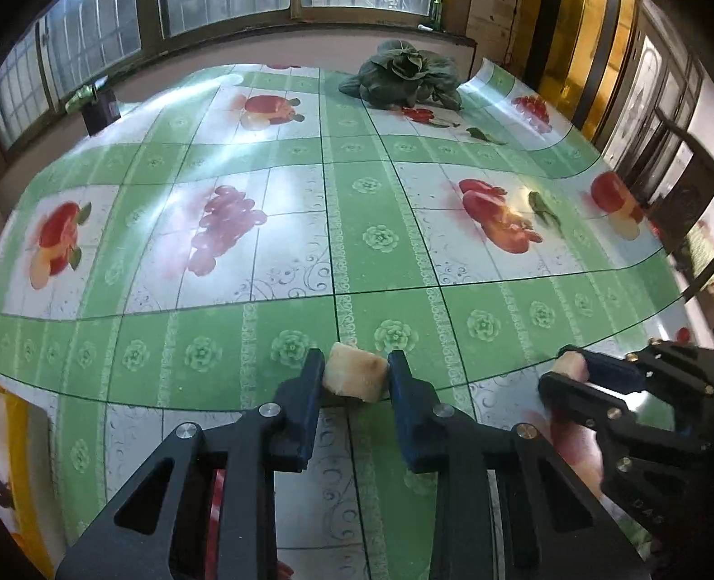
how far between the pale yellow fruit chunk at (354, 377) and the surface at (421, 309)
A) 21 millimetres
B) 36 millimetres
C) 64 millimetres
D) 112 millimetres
C) 64 millimetres
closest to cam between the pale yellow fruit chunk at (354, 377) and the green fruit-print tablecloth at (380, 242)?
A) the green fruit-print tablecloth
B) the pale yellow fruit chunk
B) the pale yellow fruit chunk
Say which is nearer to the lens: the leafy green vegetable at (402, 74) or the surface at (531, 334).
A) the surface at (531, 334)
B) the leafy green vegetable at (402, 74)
A) the surface at (531, 334)
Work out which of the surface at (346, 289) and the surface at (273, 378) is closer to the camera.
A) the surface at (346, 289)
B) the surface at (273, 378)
B) the surface at (273, 378)
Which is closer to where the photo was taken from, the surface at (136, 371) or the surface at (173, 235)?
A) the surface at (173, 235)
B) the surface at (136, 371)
B) the surface at (136, 371)
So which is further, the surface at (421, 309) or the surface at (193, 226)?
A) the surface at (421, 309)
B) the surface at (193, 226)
B) the surface at (193, 226)
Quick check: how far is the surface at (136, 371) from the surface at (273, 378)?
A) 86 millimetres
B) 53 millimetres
A) 86 millimetres
